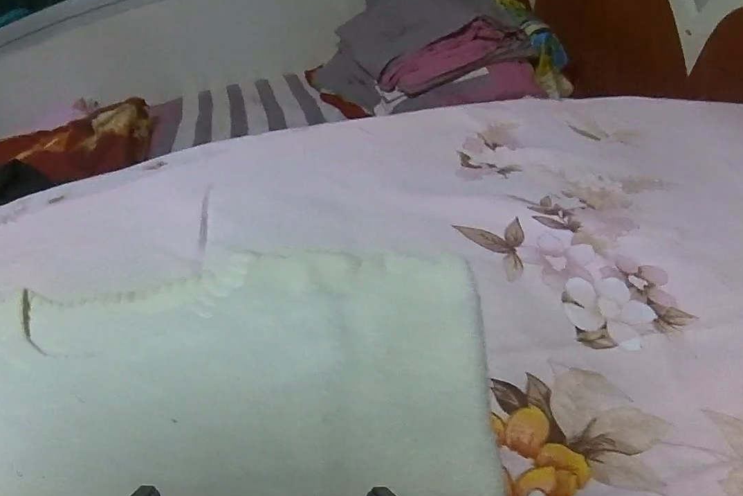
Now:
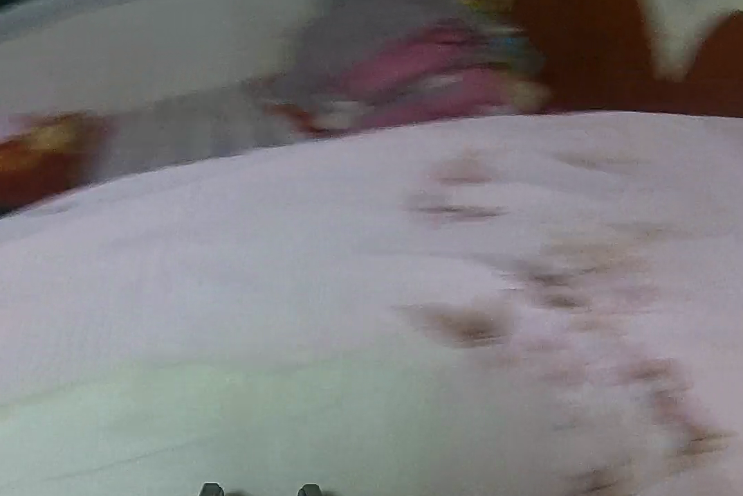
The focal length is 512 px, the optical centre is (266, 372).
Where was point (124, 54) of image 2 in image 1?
[174, 46]
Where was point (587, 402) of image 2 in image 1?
[580, 289]
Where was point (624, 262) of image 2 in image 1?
[615, 204]
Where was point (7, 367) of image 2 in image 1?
[130, 270]
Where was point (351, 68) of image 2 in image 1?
[391, 61]
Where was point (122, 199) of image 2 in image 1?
[208, 158]
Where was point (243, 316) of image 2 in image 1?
[321, 231]
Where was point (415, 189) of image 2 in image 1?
[449, 151]
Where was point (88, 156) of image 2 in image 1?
[144, 140]
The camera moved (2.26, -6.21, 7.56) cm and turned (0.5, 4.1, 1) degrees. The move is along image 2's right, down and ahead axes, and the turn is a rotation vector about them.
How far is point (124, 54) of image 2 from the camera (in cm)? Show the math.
Match in image 1: (174, 46)
Lens distortion: too large to triangulate
Depth ≈ 142.1 cm
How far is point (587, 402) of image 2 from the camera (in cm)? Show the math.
Match in image 1: (580, 289)
Lens distortion: too large to triangulate
Depth ≈ 19.2 cm
